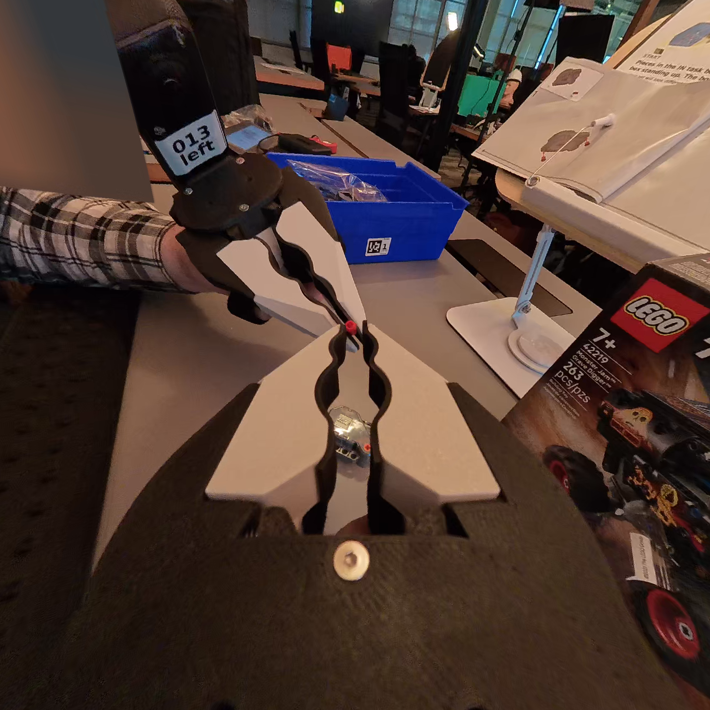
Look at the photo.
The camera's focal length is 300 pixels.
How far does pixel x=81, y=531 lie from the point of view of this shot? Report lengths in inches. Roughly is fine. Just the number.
7
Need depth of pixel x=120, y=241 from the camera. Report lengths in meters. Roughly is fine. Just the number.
0.28
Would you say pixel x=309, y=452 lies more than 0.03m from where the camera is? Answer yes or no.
Yes.
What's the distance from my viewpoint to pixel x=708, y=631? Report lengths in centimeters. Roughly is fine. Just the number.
16
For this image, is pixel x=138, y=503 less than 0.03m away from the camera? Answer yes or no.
No.
